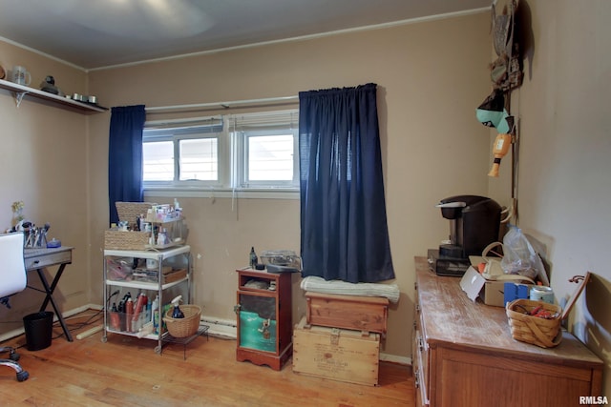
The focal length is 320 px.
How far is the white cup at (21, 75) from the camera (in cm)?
258.6
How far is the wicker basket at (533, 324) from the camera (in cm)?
93.6
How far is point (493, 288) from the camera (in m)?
1.255
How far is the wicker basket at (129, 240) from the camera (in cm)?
262.9
